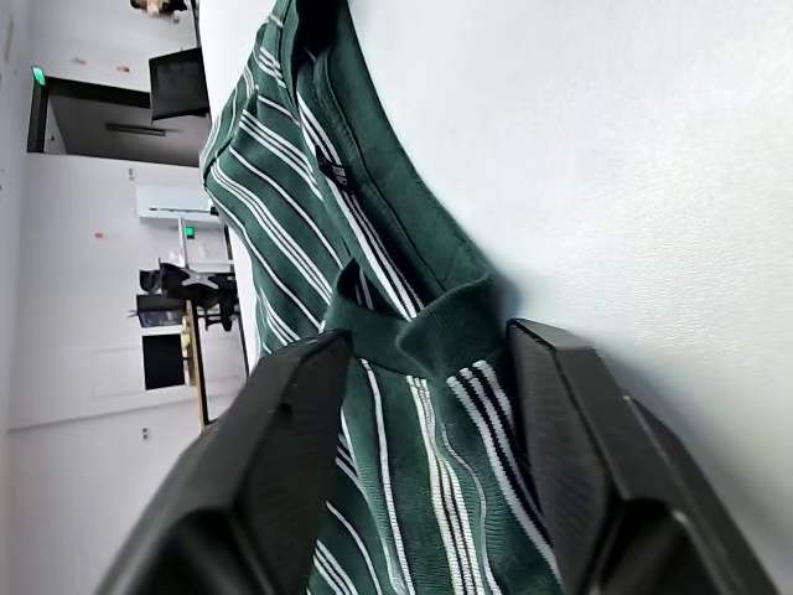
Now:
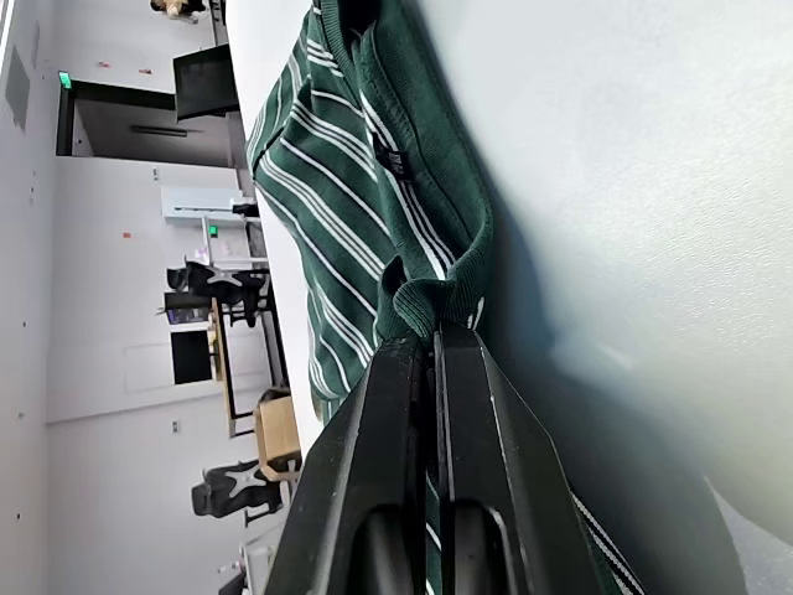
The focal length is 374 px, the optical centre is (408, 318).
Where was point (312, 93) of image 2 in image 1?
[259, 103]
